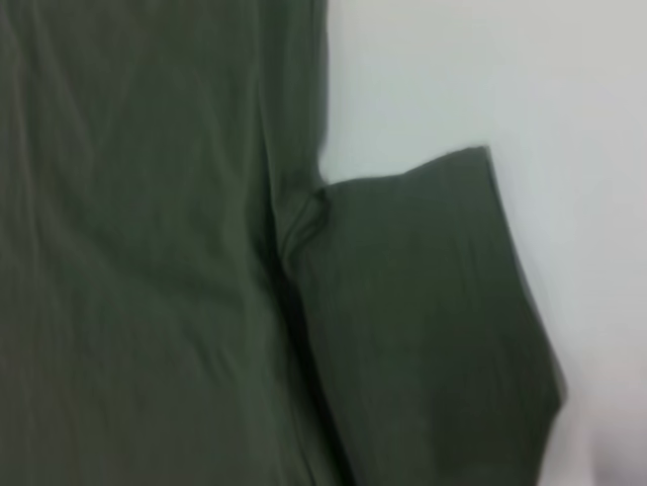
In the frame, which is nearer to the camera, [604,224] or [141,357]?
[604,224]

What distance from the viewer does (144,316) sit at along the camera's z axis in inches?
13.27

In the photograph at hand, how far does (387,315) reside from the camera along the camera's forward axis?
0.252 metres

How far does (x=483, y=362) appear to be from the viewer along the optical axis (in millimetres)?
227

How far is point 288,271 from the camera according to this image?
0.917 ft

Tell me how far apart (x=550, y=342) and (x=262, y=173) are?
143mm

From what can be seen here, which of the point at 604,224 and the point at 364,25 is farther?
the point at 364,25

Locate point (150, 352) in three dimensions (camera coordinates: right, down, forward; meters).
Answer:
(-0.096, 0.058, 0.331)

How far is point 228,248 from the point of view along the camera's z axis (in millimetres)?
304

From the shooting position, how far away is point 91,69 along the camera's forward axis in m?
0.396

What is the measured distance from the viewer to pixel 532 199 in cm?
22.5

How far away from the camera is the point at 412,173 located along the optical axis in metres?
0.253

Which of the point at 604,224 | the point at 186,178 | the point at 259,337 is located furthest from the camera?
the point at 186,178

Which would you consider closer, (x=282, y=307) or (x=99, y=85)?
(x=282, y=307)

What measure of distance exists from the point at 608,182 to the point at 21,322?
1.192 ft

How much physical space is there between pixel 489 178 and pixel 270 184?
0.099 meters

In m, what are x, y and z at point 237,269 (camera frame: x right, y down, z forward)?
(-0.045, 0.012, 0.296)

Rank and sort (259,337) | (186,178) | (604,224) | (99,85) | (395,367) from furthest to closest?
1. (99,85)
2. (186,178)
3. (259,337)
4. (395,367)
5. (604,224)

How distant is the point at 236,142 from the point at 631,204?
0.608ft

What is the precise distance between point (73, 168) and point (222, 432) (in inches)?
8.03

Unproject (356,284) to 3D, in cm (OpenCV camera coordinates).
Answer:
(1.2, 1.6, 26.2)

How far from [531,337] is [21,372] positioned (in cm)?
33.0

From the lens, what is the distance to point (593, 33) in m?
0.219
